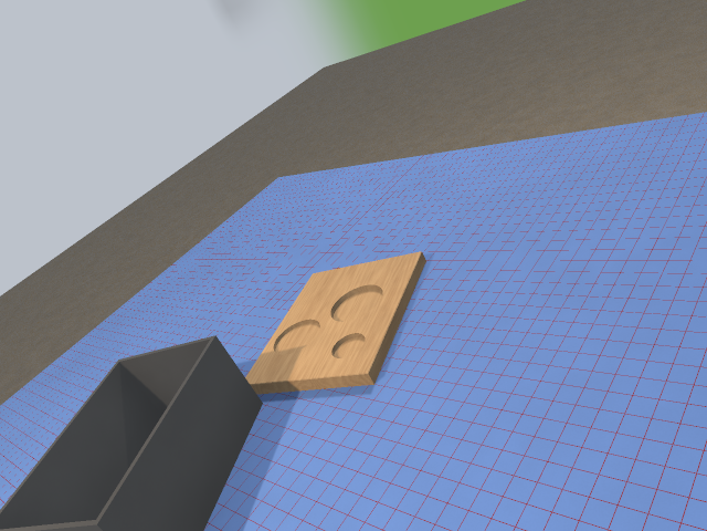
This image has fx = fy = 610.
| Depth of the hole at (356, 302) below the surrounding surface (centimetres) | 0.5 |
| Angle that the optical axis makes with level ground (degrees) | 26 |
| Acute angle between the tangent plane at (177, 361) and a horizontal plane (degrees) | 90 |
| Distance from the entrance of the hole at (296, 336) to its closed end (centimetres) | 0.3 |
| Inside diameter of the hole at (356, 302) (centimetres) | 4.4 |
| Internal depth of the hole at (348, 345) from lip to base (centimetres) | 0.4 |
